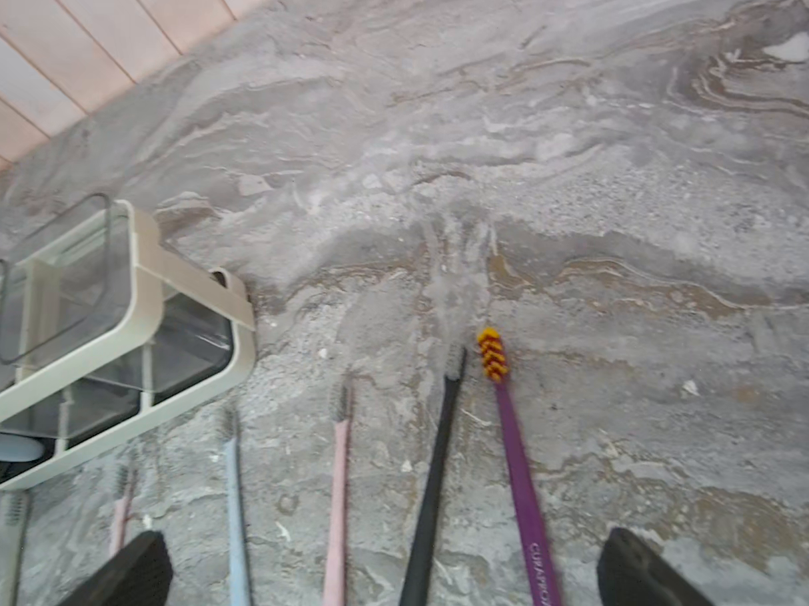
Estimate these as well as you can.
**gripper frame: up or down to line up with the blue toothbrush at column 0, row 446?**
Down

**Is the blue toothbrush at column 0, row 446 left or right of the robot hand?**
Left

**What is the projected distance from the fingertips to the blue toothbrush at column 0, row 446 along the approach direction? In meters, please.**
0.167 m

